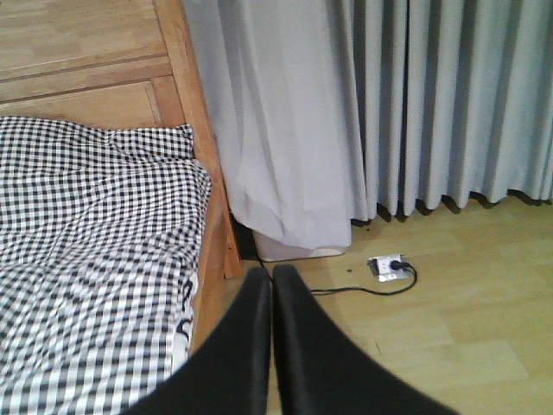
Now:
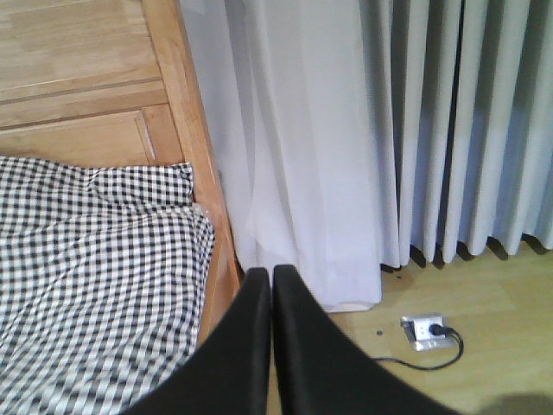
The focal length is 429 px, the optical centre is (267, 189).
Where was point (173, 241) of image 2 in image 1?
[179, 179]
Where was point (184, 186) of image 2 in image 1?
[186, 143]
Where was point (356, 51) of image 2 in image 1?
[323, 32]
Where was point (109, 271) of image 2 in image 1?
[130, 200]
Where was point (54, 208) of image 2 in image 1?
[83, 157]
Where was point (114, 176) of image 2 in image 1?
[129, 135]
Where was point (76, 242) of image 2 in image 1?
[103, 180]
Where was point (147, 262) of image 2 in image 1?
[160, 194]
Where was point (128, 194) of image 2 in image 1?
[141, 148]
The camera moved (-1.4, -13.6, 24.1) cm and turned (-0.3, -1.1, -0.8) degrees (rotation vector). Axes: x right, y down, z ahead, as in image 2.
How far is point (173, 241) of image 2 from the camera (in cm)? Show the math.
In image 1: (179, 179)
Lens distortion: small
With the camera's turn undone = (179, 179) rotated by (0.3, 1.1, 0.8) degrees = (188, 176)
Parallax in y = 176 - 241 = -65 px
Pixels from centre = 176 - 189 = -13 px
Depth = (focal length * move down - pixels from centre * move ahead) / parallax = (429 * (-13.6) - (-13) * 24.1) / (-65) = (-5834.4 - (-313.3)) / (-65) = -5521.1 / (-65) = 84.9 cm
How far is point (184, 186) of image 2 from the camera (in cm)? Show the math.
In image 1: (186, 143)
Lens distortion: small
With the camera's turn undone = (186, 143) rotated by (0.3, 1.1, 0.8) degrees = (195, 140)
Parallax in y = 140 - 186 = -46 px
Pixels from centre = 140 - 189 = -49 px
Depth = (focal length * move down - pixels from centre * move ahead) / parallax = (429 * (-13.6) - (-49) * 24.1) / (-46) = (-5834.4 - (-1180.9)) / (-46) = -4653.5 / (-46) = 101.2 cm
